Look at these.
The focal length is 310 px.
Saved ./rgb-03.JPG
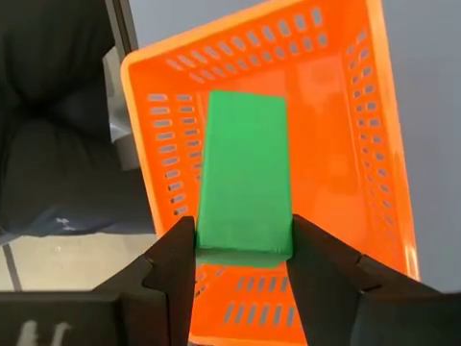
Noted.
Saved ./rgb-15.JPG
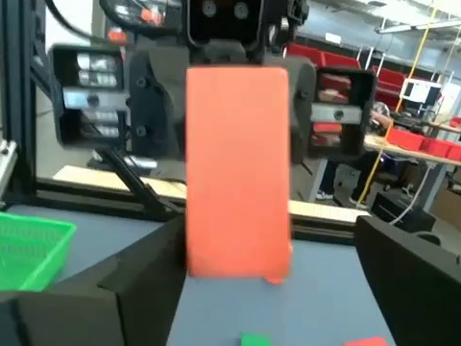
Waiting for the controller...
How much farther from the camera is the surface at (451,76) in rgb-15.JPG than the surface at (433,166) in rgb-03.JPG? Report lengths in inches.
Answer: 162.1 in.
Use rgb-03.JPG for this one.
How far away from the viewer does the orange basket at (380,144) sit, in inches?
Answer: 5.0 in.
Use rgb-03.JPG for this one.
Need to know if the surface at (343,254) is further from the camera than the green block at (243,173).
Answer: No.
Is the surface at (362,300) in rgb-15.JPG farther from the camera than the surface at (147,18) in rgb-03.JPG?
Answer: Yes.
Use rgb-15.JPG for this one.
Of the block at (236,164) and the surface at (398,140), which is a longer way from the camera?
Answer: The surface at (398,140).
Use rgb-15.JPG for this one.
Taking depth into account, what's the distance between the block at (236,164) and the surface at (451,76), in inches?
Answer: 213.3 in.
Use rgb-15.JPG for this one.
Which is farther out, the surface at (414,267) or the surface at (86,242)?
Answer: The surface at (86,242).
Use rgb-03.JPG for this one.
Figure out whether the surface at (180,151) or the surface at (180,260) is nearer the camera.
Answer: The surface at (180,260).
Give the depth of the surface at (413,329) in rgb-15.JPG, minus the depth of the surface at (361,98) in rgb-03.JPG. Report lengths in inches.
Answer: -2.7 in.
